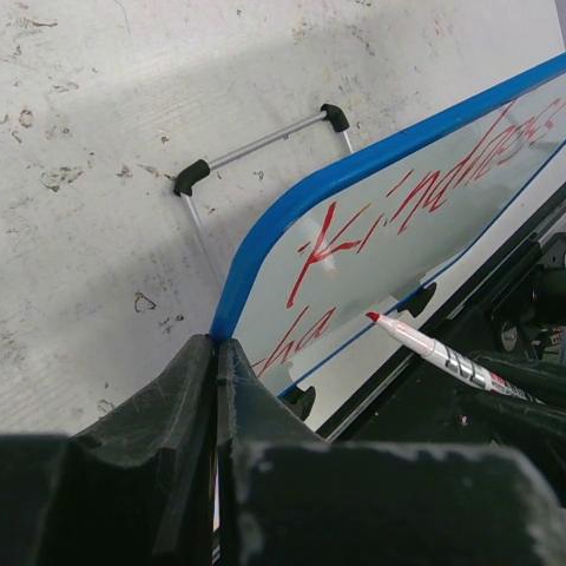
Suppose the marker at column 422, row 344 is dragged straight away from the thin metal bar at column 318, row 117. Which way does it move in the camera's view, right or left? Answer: Right
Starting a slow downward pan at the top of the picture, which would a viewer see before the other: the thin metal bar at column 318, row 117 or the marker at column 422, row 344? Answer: The thin metal bar
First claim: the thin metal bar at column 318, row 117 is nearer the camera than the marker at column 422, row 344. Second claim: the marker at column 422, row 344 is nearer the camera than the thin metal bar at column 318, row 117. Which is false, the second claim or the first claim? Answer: The first claim
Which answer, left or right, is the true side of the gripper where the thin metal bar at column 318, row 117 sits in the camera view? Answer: Right
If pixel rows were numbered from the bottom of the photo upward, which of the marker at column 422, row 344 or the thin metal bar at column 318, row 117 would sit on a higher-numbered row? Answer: The thin metal bar
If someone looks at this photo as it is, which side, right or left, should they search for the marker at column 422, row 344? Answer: Right
